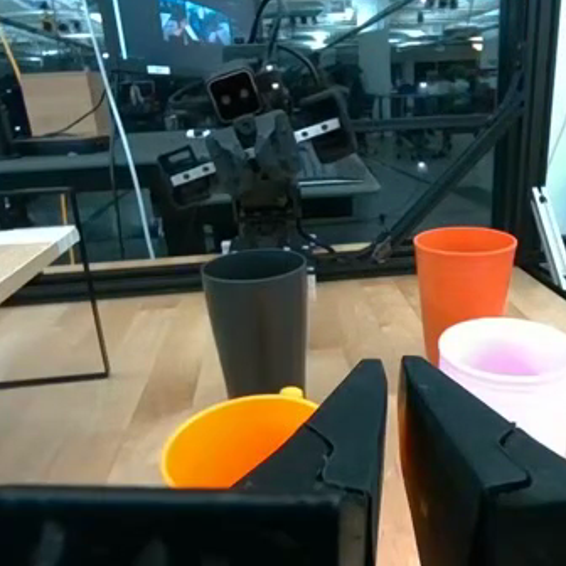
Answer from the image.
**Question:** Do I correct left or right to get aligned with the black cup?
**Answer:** left

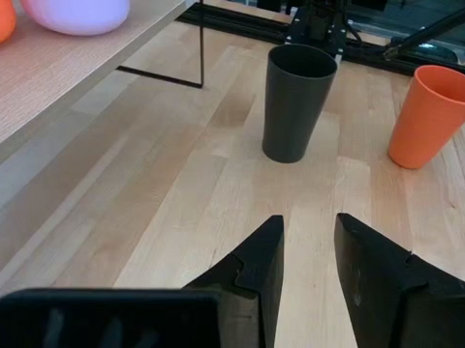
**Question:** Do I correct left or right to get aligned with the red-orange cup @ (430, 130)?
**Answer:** right

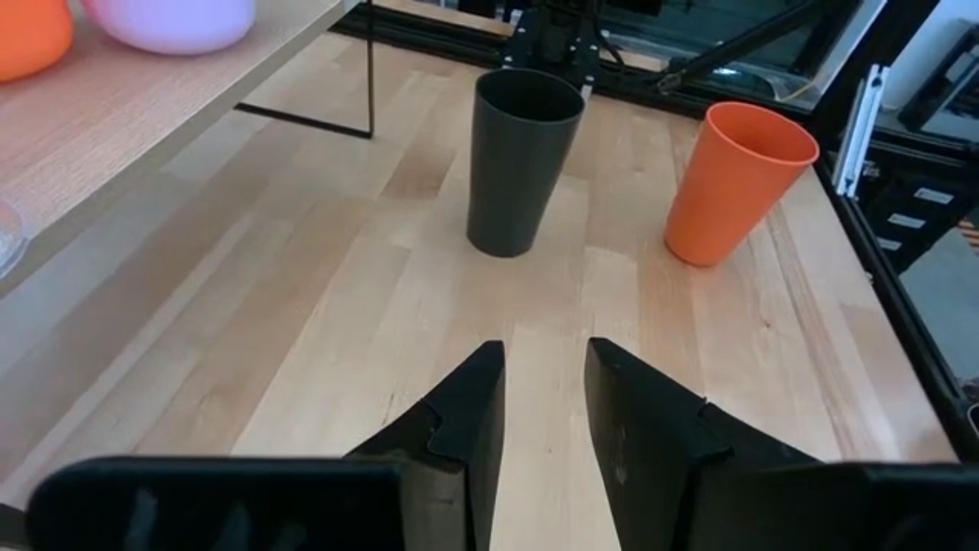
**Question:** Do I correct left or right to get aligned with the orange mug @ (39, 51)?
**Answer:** left

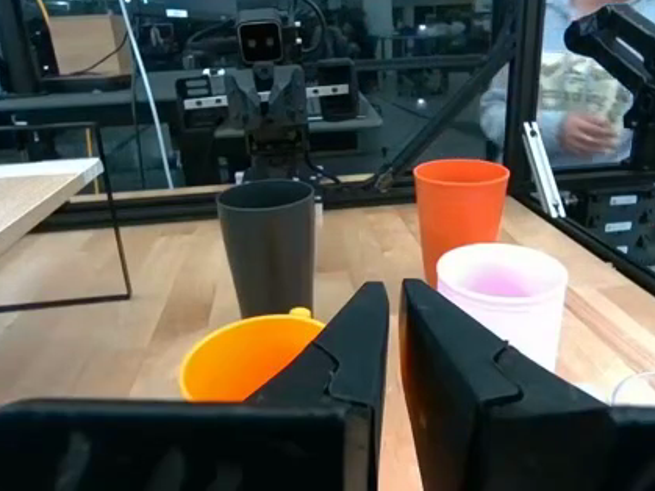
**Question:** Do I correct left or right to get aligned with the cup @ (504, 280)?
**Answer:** right

